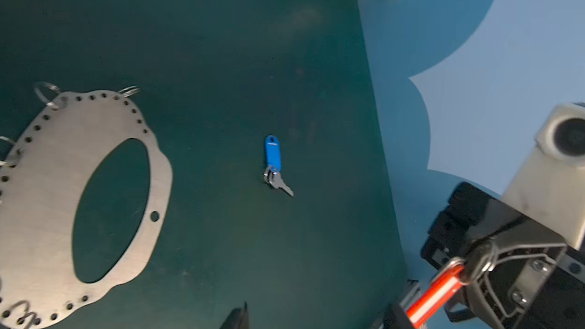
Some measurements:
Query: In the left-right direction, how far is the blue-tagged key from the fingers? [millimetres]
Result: 51 millimeters to the left
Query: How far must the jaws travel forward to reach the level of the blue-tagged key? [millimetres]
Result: 307 millimeters
